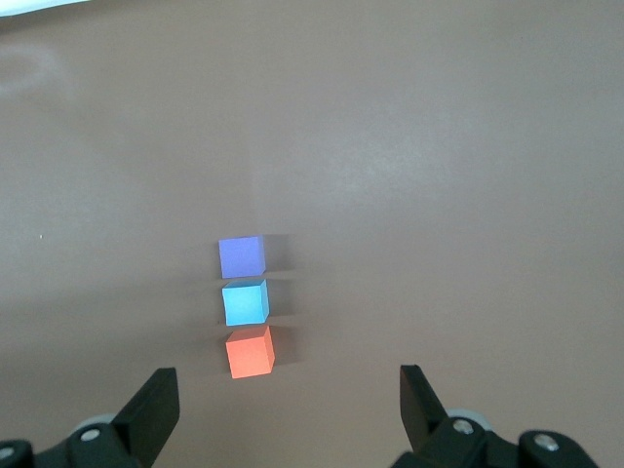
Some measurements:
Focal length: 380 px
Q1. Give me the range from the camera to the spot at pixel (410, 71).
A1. approx. 61.0 cm

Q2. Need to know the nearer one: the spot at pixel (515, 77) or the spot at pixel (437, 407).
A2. the spot at pixel (437, 407)

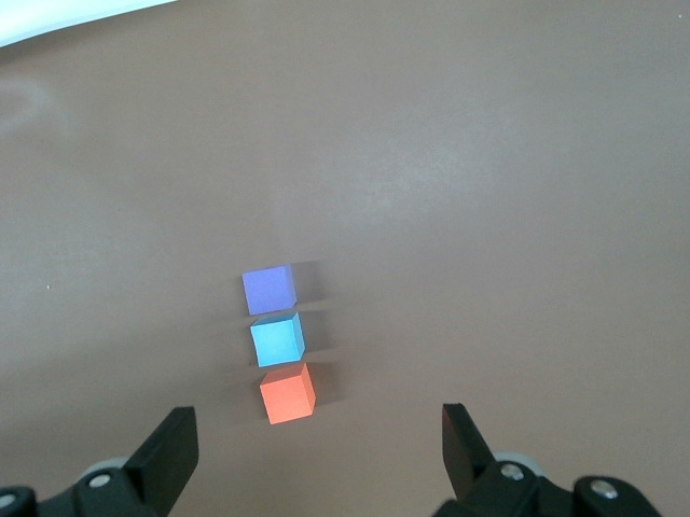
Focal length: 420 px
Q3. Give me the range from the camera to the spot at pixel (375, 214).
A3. approx. 62.9 cm

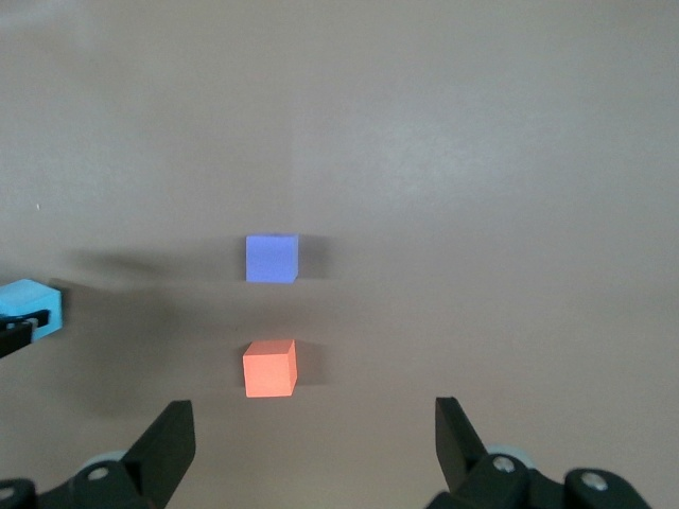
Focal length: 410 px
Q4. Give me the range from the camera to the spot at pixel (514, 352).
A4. approx. 60.2 cm

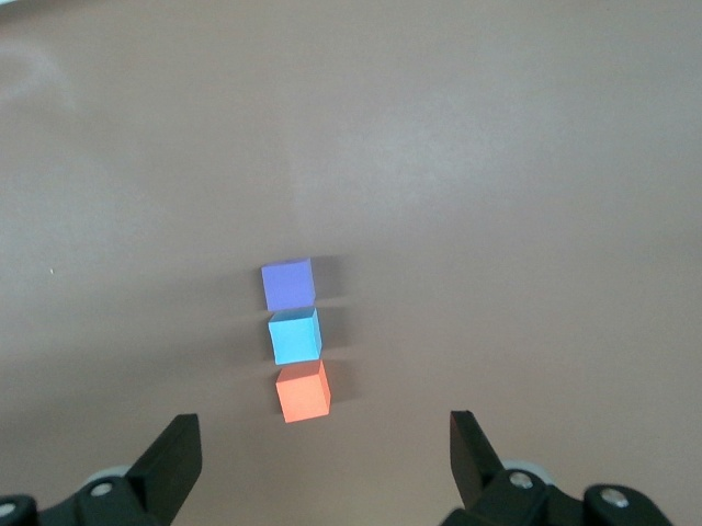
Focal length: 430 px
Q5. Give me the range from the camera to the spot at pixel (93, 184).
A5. approx. 59.5 cm

